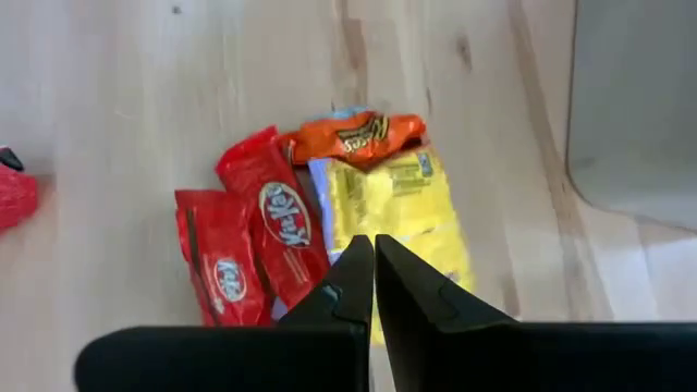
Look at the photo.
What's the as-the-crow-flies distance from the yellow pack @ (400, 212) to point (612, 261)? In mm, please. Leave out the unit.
140
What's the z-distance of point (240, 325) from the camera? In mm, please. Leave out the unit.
147
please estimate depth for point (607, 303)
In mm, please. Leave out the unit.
199
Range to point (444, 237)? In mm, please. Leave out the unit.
178
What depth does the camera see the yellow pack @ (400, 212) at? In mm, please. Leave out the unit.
163
